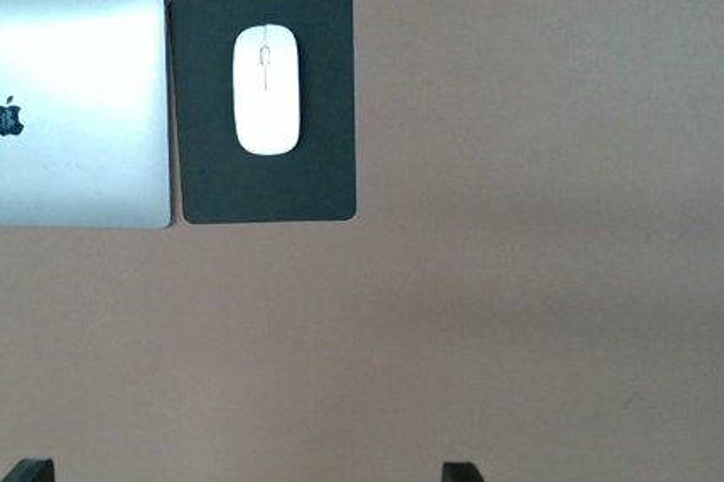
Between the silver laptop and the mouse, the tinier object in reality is the mouse.
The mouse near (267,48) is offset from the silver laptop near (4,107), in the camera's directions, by 9.7 inches to the right, 1.9 inches up and 0.9 inches back.
